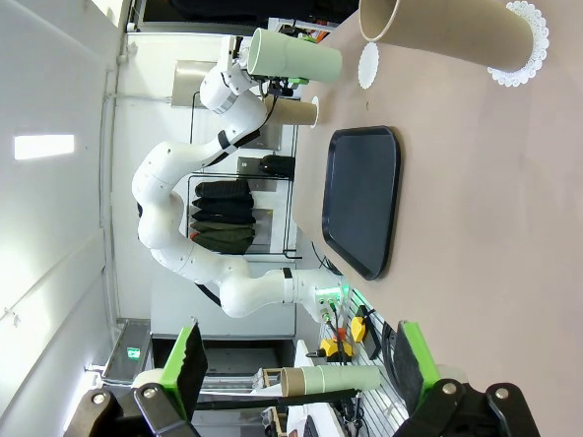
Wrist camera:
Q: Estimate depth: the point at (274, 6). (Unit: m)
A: about 1.6 meters
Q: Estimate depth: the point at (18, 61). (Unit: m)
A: about 1.7 meters
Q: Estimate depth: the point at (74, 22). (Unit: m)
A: about 2.3 meters
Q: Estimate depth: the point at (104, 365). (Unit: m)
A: about 3.5 meters
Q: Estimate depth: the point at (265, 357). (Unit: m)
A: about 4.6 meters
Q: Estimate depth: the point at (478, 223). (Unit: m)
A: about 0.4 meters
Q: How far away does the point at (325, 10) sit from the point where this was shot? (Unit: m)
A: about 1.8 meters
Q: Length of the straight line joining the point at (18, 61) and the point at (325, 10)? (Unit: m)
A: about 2.0 meters
